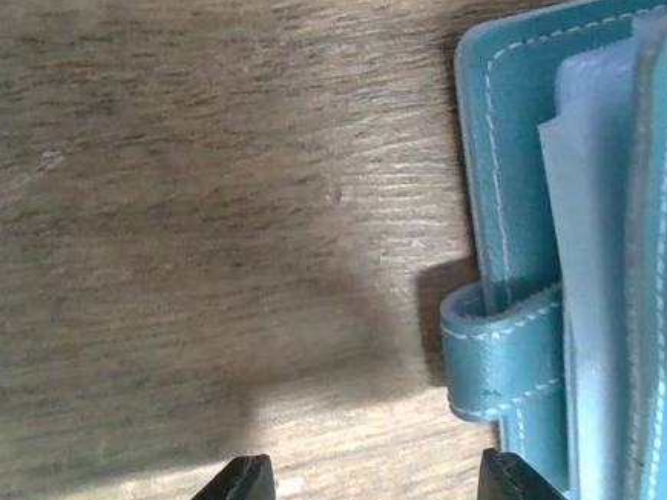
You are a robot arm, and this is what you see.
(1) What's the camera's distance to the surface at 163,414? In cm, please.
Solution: Depth: 9.8 centimeters.
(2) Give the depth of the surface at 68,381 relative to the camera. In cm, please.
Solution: About 9.2 centimeters.
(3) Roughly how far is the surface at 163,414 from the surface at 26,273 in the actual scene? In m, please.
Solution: I get 0.031 meters.
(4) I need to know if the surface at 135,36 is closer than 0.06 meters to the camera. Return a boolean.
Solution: False
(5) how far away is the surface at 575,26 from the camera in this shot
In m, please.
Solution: The depth is 0.084 meters.
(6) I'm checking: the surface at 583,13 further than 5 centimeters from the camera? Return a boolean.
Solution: True
